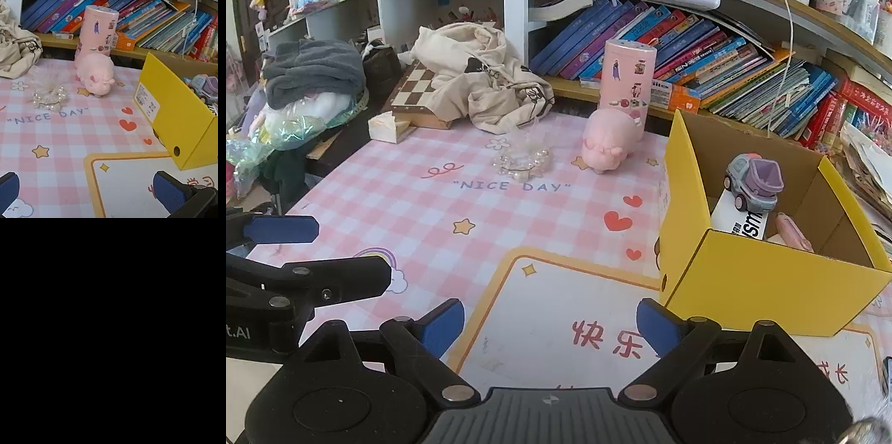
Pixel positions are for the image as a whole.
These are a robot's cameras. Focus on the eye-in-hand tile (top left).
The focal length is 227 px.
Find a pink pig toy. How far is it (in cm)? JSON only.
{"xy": [97, 74], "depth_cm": 45.6}
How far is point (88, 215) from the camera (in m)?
0.27
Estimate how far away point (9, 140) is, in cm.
34.2
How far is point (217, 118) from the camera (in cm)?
28.8
